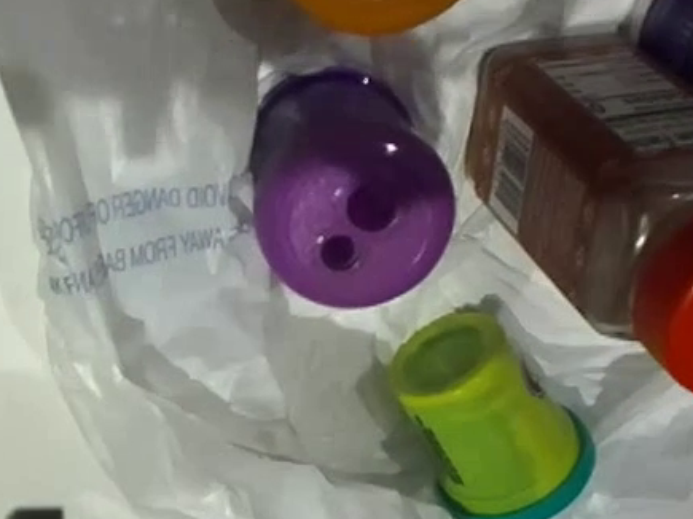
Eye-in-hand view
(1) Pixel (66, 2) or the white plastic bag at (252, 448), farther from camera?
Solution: The white plastic bag at (252, 448)
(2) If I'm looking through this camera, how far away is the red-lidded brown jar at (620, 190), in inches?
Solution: 10.6 inches
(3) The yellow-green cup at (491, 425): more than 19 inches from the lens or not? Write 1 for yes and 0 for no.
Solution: 0
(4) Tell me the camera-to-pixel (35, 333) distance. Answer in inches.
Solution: 13.1 inches
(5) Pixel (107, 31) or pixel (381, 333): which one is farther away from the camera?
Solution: Pixel (381, 333)
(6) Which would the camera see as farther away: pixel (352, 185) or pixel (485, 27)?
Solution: Pixel (485, 27)
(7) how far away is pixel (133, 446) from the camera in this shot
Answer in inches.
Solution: 12.5 inches
